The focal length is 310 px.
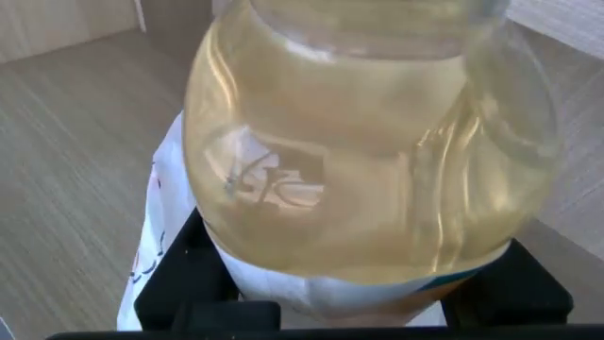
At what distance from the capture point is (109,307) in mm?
255
